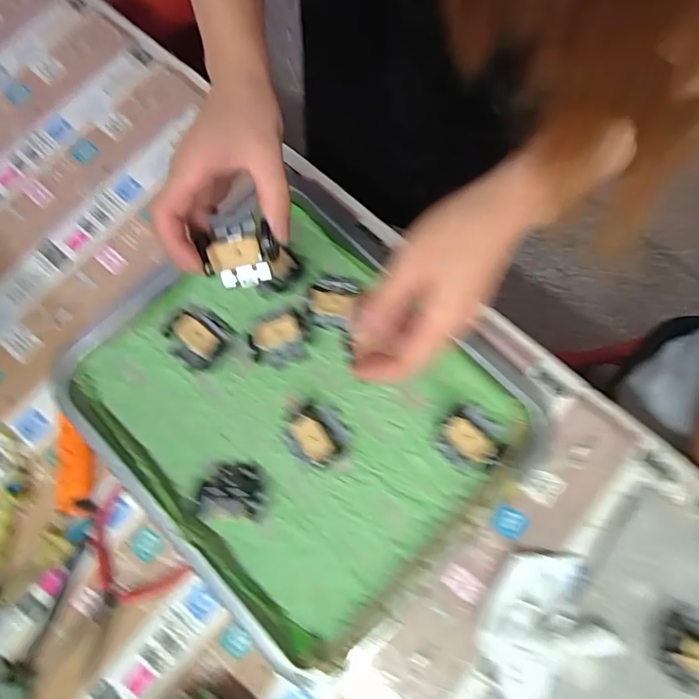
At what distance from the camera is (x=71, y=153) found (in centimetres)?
41.7

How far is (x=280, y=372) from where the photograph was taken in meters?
0.362

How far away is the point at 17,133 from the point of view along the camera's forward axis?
0.426 m

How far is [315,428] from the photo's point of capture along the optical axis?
1.091ft

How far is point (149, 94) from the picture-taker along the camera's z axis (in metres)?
0.434

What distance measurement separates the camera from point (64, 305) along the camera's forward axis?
0.386 meters

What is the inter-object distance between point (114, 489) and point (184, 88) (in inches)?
14.45

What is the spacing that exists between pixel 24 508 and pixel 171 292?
196 mm

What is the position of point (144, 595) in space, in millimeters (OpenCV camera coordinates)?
(-149, 179, 331)

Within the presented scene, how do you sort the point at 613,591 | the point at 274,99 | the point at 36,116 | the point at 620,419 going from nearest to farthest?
the point at 274,99 → the point at 613,591 → the point at 620,419 → the point at 36,116

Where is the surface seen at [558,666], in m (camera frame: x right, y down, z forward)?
(0.136, 0.206, 0.296)

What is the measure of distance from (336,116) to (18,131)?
11.72 inches

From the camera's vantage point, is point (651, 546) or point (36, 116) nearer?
point (651, 546)

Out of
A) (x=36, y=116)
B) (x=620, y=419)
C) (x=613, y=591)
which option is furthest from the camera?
(x=36, y=116)

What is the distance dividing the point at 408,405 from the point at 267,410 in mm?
111

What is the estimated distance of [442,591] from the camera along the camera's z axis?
0.327m

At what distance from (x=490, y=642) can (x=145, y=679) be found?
239 mm

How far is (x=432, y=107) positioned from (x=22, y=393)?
43.9cm

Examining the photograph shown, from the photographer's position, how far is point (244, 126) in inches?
10.30

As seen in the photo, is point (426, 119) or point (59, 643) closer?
point (59, 643)

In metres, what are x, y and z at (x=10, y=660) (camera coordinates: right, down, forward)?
(-0.238, 0.218, 0.320)

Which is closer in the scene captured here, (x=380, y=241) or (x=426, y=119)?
(x=380, y=241)

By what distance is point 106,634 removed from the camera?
327 millimetres
